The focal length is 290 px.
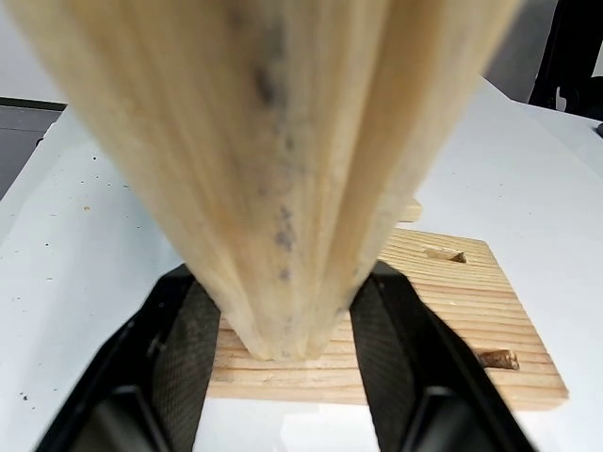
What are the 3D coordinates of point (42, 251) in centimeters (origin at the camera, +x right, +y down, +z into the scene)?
(-16.9, 0.6, 19.0)

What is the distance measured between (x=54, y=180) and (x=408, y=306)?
0.920 ft

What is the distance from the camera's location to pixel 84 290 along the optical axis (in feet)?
0.589

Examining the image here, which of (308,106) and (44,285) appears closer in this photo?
(308,106)

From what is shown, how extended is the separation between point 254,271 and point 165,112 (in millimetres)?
36

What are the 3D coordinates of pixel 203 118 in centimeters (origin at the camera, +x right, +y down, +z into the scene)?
(-1.4, -1.8, 4.2)

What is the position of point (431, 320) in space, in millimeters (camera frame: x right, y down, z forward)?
(29, 17, 62)

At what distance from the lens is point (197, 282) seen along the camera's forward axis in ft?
0.231

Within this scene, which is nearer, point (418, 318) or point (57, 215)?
point (418, 318)

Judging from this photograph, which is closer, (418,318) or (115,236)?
(418,318)

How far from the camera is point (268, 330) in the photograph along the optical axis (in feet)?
0.298

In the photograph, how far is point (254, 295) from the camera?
7.3cm

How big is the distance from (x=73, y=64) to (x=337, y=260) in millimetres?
56

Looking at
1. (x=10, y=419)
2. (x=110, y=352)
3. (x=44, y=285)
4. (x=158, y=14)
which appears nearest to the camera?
(x=158, y=14)

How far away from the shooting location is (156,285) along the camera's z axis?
6.9cm

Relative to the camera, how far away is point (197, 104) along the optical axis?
0.041 metres

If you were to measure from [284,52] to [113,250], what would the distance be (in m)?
0.210

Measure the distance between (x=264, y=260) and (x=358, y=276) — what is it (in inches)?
0.99

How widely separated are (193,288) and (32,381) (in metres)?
0.148

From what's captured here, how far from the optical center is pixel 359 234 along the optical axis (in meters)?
0.060

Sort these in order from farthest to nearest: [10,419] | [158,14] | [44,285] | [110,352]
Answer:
1. [44,285]
2. [10,419]
3. [110,352]
4. [158,14]

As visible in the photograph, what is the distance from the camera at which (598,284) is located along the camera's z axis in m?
0.273

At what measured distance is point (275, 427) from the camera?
0.137m
